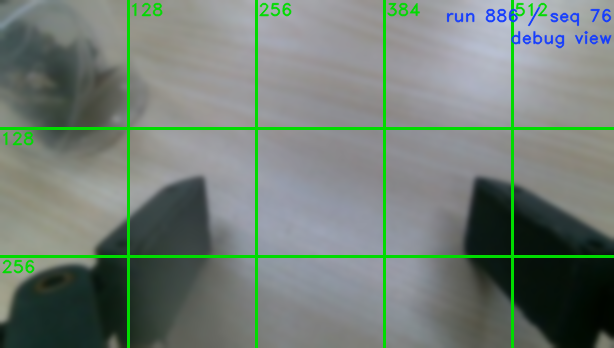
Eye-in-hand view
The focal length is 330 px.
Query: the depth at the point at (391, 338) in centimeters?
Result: 9.5
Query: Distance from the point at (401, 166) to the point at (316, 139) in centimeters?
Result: 3.4
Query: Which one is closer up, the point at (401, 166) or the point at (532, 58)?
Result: point at (401, 166)
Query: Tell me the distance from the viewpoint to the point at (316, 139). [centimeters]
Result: 12.8
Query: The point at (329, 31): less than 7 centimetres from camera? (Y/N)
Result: N
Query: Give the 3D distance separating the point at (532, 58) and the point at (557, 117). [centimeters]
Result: 3.3
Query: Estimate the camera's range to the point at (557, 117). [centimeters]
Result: 13.1
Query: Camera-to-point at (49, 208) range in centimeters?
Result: 11.7
